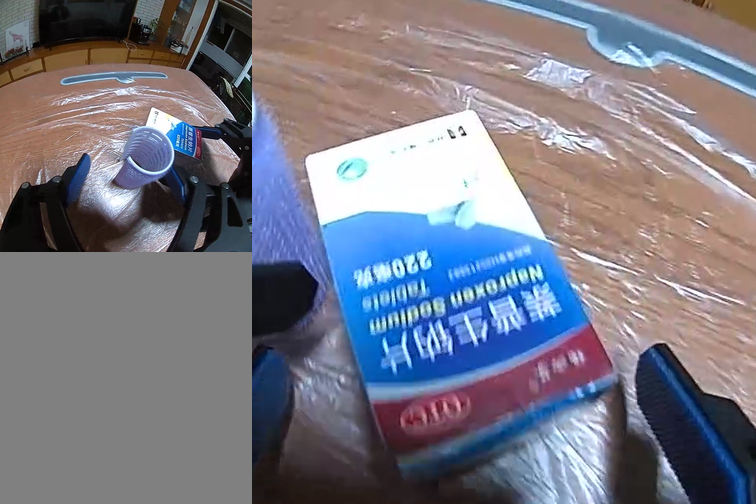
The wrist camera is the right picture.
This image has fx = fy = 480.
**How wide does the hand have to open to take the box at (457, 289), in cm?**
4.6

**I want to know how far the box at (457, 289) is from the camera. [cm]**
9.7

